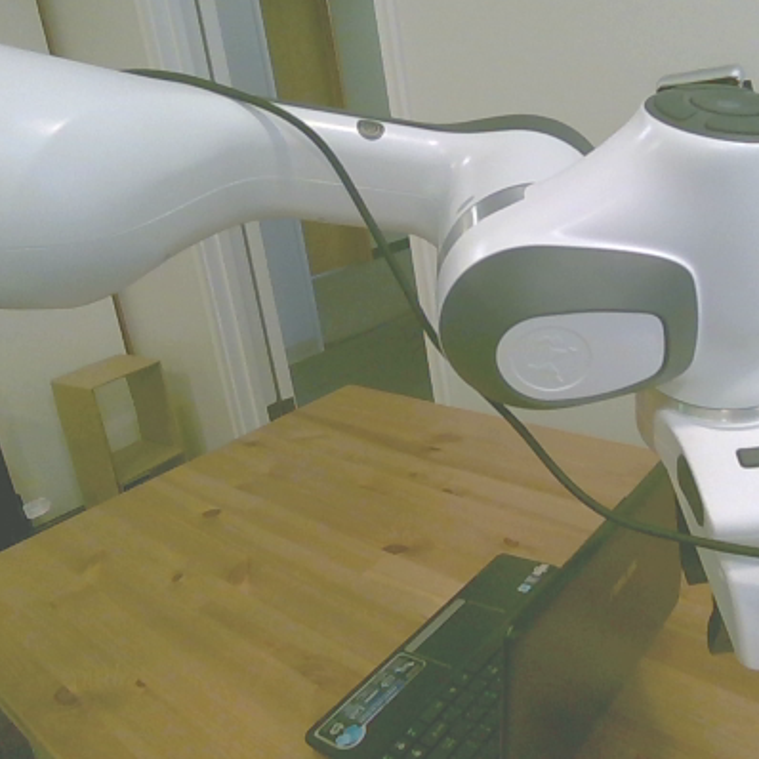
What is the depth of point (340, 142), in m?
0.388
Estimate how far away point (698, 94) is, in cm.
31.4
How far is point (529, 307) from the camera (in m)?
0.297
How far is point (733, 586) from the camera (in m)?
0.332
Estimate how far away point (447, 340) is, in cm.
32.4
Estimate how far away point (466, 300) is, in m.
0.310
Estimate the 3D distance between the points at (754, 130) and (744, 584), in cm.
19.5
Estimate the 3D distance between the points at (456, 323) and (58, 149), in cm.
16.7
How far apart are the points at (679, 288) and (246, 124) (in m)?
0.217
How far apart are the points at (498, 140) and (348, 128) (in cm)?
7.9
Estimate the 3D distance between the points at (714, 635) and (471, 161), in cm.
31.3
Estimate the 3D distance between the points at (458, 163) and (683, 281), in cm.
14.7
